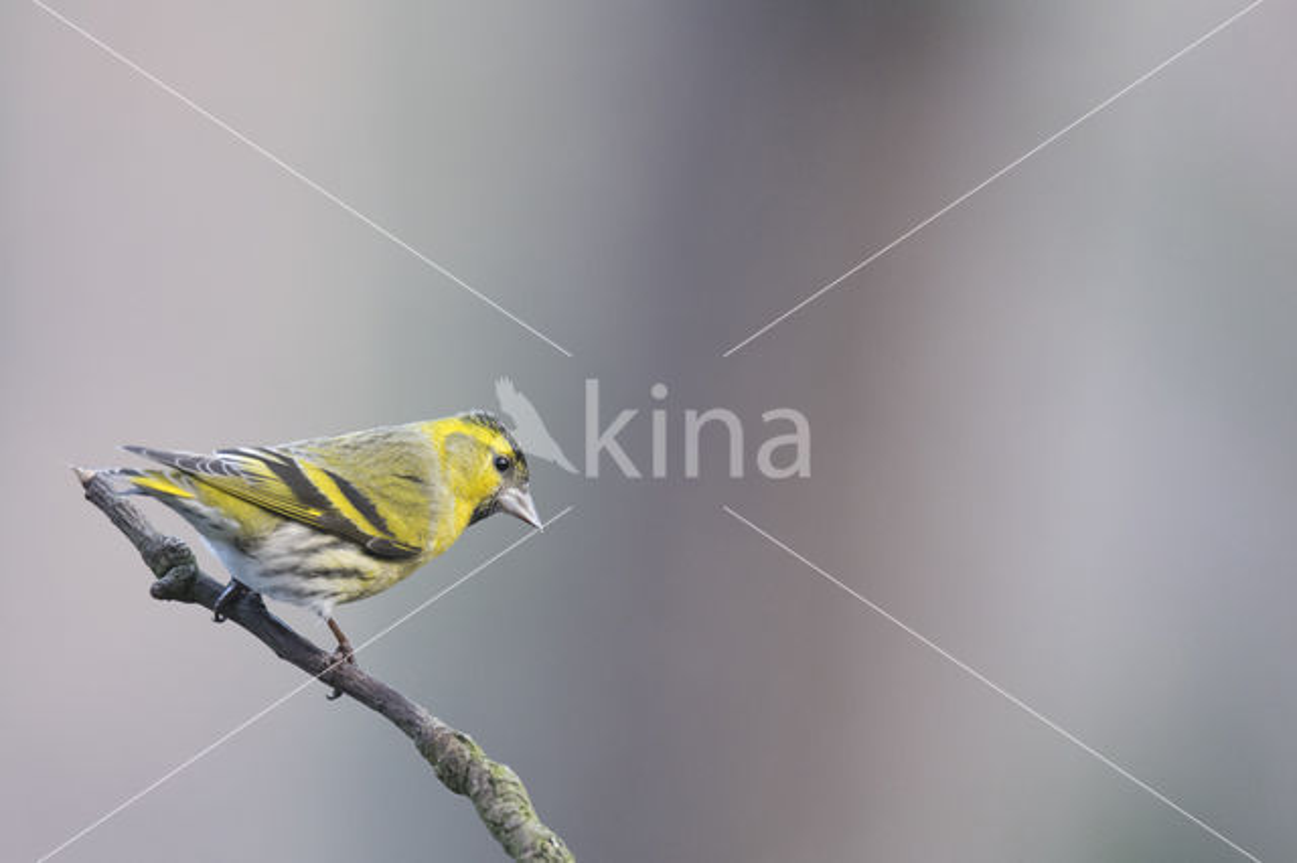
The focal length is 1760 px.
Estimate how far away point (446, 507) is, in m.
0.440
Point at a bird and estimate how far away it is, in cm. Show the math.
Location: (337, 505)
Edges: (114, 489), (527, 485)
Size in pixels = √((527 − 114)² + (489 − 485)²) = 413 px
Real size ≈ 9.8 cm
Depth = focal length × real size / size in pixels = 1760 × 9.8 / 413 = 41.8 cm
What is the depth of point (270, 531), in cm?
39.9
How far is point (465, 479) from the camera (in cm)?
42.3
